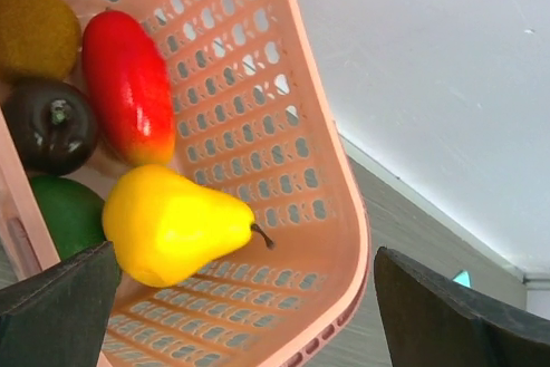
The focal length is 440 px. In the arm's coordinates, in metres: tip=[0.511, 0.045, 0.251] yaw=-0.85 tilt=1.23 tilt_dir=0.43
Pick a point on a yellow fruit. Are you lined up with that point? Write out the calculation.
Yellow fruit: at (31, 39)
Where the gripper would land if lowered straight down: (50, 281)
Offset right in the image ≈ -0.045 m
Offset up in the image ≈ 0.152 m
Image right, in the arm's axes = (cos(yaw), sin(yaw)) = (cos(-0.85), sin(-0.85)) = (0.660, -0.751)
Image up, in the arm's axes = (-sin(yaw), cos(yaw)) = (0.751, 0.660)
Move = offset right * image right + offset up * image up = -0.045 * (0.660, -0.751) + 0.152 * (0.751, 0.660) = (0.084, 0.134) m
Goal = tip + move = (0.511, 0.045) + (0.084, 0.134) = (0.595, 0.179) m
Distance to move = sqrt(0.084^2 + 0.134^2) = 0.158 m
Lined up (within 0.02 m)? 0.158 >= 0.02, so no
